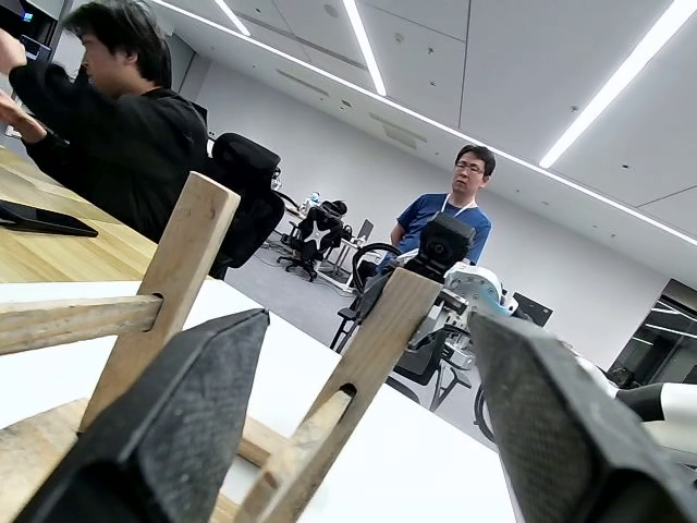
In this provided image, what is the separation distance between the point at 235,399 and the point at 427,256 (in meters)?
0.23

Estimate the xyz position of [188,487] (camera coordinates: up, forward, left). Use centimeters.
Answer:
(-3.7, 6.0, 3.1)

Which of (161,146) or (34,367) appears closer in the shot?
(34,367)

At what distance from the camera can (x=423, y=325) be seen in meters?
0.24

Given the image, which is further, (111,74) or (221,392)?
(111,74)

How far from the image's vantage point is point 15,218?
508mm

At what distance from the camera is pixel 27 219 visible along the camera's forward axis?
52.0cm

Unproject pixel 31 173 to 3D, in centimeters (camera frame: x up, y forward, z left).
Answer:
(26.9, 78.9, 79.2)

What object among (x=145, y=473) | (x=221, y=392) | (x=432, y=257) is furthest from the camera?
(x=432, y=257)

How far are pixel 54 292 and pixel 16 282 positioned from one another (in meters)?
0.04

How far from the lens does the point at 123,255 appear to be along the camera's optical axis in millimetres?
615

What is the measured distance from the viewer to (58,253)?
506 mm

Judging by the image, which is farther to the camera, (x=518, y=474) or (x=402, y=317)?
(x=402, y=317)

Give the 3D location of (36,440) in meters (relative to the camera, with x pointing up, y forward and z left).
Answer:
(-0.109, 0.227, 0.226)

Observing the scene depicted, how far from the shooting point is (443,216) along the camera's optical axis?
0.941 feet

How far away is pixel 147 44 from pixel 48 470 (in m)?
1.07

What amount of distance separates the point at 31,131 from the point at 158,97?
32.9 cm

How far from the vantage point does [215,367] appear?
6.9 cm

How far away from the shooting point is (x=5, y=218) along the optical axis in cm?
50.1

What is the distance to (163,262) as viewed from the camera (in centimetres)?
19.6

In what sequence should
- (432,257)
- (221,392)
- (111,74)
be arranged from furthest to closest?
(111,74) → (432,257) → (221,392)

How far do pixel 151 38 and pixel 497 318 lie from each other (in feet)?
3.92

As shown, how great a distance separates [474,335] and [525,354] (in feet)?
0.09
